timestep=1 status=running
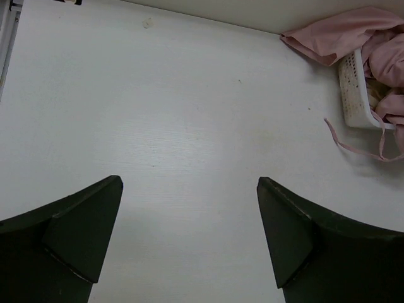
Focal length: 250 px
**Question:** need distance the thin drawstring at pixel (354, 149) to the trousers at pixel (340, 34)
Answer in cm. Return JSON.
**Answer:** {"answer_cm": 30.1}

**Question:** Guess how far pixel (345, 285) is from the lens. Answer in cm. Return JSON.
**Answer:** {"answer_cm": 6.5}

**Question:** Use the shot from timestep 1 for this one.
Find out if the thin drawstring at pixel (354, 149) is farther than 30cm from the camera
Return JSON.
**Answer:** {"answer": true}

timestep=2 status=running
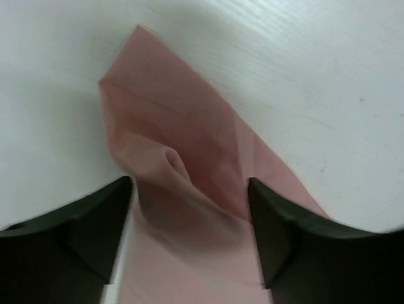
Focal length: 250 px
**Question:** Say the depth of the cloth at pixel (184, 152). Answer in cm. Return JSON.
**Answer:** {"answer_cm": 16.9}

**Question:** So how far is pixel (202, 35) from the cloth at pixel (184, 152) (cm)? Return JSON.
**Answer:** {"answer_cm": 7.3}

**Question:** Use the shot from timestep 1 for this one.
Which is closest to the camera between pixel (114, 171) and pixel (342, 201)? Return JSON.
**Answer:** {"answer": "pixel (114, 171)"}

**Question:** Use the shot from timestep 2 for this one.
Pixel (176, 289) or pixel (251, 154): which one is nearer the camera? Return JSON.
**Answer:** {"answer": "pixel (251, 154)"}

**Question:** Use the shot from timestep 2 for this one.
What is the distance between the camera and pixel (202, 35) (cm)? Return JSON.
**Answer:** {"answer_cm": 14.3}

